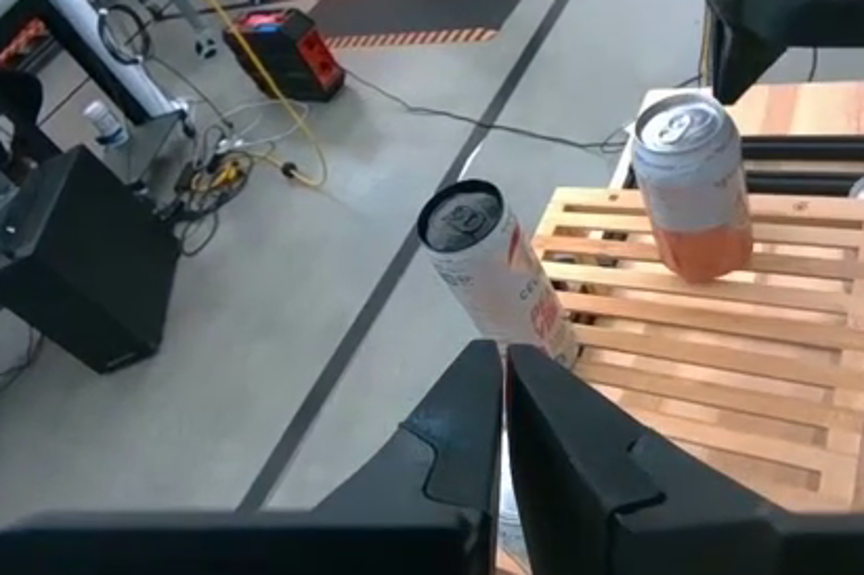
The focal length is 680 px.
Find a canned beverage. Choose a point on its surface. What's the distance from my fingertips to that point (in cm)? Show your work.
Where the fingertips would meet: at (503, 370), depth: about 11.0 cm
Canned beverage: at (468, 231), depth: about 38.2 cm
Ahead = object depth - fingertip depth = 38.2 - 11.0 = 27.2 cm
Right of the fingertips: about 0.6 cm
Down from the fingertips: about -3.0 cm
Distance = sqrt(ahead^2 + right^2 + down^2) = sqrt(27.2^2 + 0.6^2 + (-3.0)^2) = 27.4 cm
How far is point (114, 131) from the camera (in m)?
3.39
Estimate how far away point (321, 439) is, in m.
1.84
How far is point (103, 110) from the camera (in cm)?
337.4
